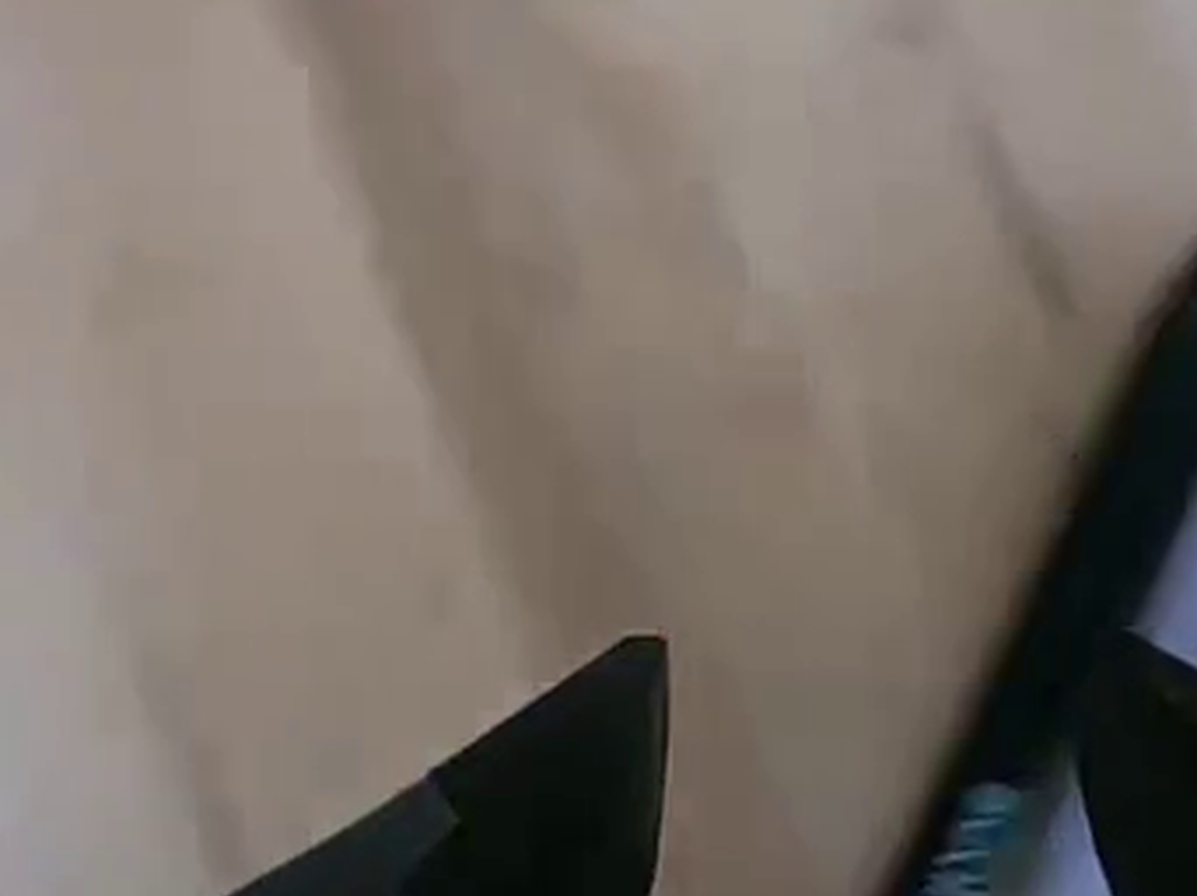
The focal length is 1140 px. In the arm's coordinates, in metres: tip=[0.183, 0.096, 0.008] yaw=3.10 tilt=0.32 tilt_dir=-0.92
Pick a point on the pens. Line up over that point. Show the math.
Pens: at (1107, 600)
Where the gripper would land: (891, 626)
Gap right in the image ≈ 0.024 m
Gap up in the image ≈ 0.004 m
Image right, in the arm's axes = (cos(yaw), sin(yaw)) = (cos(3.10), sin(3.10)) = (-0.999, 0.042)
Image up, in the arm's axes = (-sin(yaw), cos(yaw)) = (-0.042, -0.999)
Move = gap right × image right + gap up × image up = 0.024 × (-0.999, 0.042) + 0.004 × (-0.042, -0.999) = (-0.024, -0.003) m
New position = tip + move = (0.183, 0.096) + (-0.024, -0.003) = (0.159, 0.093) m
Distance to move = √((-0.024)² + (-0.003)²) = 0.024 m
Lined up to begin with (within 0.02 m)? 0.024 ≥ 0.02, so no
